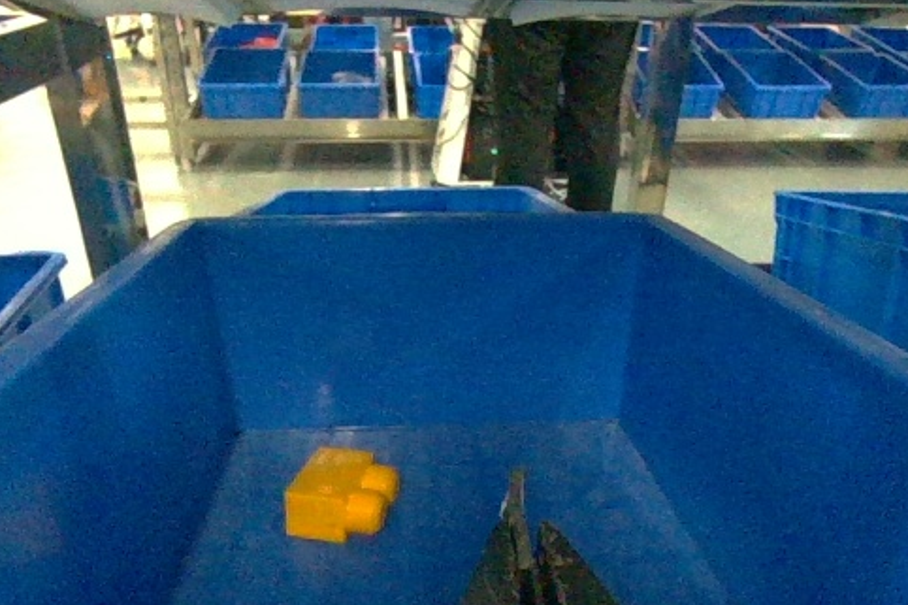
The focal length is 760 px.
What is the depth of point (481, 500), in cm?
51.3
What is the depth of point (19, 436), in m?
0.276
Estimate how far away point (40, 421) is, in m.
0.291
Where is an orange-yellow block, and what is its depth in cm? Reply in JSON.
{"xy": [340, 492], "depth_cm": 45.9}
